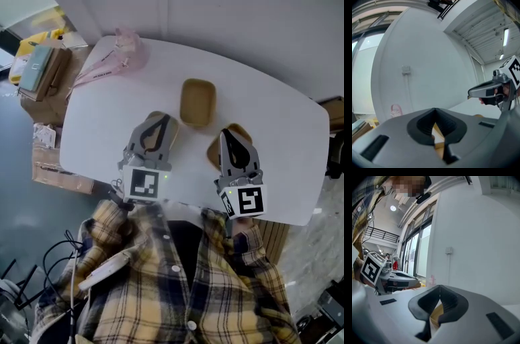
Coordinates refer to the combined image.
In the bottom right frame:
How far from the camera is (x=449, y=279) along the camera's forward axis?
1.742 ft

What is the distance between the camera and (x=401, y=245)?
3.409m

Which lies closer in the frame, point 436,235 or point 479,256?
point 479,256

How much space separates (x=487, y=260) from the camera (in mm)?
312

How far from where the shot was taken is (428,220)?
144.3 cm

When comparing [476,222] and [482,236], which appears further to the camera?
[476,222]

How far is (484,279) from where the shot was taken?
0.309 metres

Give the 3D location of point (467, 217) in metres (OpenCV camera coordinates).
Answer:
(0.407, -0.588, 0.466)

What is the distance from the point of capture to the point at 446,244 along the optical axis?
0.625 meters

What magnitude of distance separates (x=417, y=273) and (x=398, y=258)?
189.2 cm

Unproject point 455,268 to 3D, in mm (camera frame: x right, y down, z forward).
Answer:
(215, 95, 507)

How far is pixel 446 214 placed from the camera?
2.337 ft

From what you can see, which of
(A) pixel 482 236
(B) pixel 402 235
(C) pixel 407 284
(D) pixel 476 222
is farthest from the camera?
(B) pixel 402 235

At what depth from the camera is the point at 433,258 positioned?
730mm

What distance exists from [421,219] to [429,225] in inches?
61.93

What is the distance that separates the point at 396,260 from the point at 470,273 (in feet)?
10.602

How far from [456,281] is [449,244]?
1.472 feet
